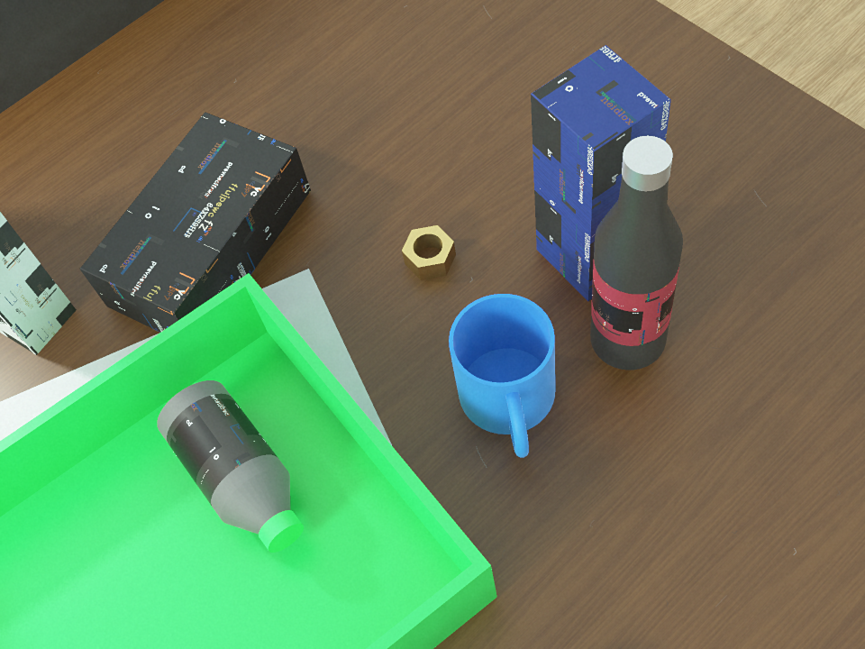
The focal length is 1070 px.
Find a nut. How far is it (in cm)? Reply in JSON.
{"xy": [427, 241], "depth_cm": 91.4}
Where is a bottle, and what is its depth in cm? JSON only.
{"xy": [231, 462], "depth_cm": 77.2}
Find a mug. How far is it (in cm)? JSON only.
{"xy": [505, 355], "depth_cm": 85.8}
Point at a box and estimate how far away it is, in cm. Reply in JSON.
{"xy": [587, 154], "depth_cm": 72.2}
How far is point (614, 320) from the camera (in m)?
0.785
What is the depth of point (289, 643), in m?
0.763
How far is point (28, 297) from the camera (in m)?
0.869
